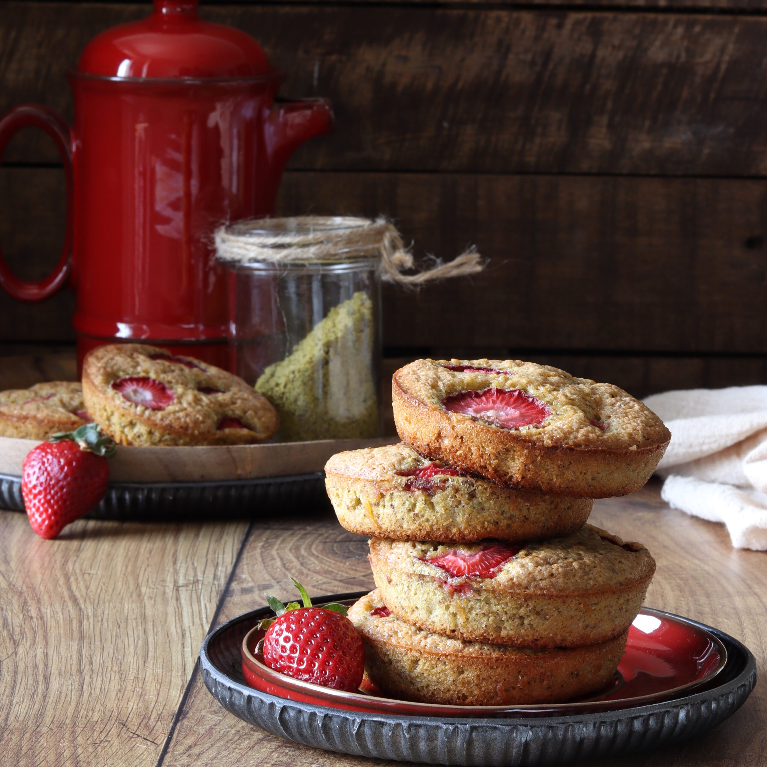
[request] Find which of the twine bow on jar at pixel (334, 245) and the surface at (735, 328) lies farther from the camera.
[reply] The surface at (735, 328).
[request] hey which is further back, the whole red strawberry at pixel (66, 478) or the red glazed plate interior
[reply] The whole red strawberry.
[request] Say the depth of the glass jar at pixel (311, 330).
[reply] 0.733 m.
[request] Tell me the distance between the camera and the stack of muffin.
[reply] 0.477 m.
[request] Please report the distance between the lens and the baked financier cake at pixel (517, 587).
[reply] 0.465 m.
